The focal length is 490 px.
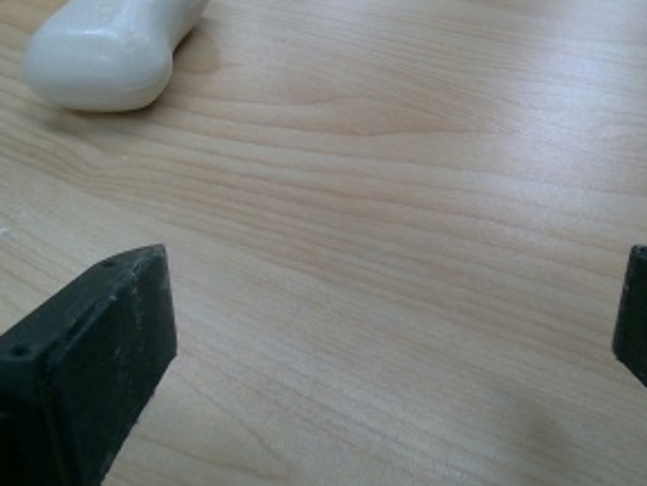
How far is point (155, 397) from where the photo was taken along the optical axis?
0.388ft

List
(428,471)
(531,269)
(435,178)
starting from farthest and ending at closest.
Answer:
1. (435,178)
2. (531,269)
3. (428,471)

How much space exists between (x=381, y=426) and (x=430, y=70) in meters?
0.15

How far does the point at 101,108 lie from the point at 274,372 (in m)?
0.12

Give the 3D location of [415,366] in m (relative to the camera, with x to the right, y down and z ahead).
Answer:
(0.023, 0.031, 0.121)

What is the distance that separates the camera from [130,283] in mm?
78

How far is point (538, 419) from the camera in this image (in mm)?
111

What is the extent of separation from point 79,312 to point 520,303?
10.7cm

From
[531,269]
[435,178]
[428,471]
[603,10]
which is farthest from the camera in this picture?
[603,10]

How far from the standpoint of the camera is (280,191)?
0.16 m

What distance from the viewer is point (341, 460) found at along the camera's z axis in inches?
4.24

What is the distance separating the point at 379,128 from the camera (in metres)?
0.18

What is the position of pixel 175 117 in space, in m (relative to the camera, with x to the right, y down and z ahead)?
(-0.055, -0.047, 0.186)

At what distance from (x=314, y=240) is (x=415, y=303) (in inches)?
1.41

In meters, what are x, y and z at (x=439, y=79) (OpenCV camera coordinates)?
(0.048, -0.068, 0.197)

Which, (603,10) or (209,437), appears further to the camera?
(603,10)

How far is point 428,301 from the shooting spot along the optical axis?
13.2 centimetres

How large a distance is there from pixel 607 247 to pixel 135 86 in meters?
0.16

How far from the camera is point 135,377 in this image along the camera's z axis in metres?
0.08

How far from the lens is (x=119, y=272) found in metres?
0.08

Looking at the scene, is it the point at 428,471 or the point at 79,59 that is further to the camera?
the point at 79,59

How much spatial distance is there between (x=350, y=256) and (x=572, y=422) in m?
0.07

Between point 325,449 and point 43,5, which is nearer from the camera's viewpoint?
point 325,449
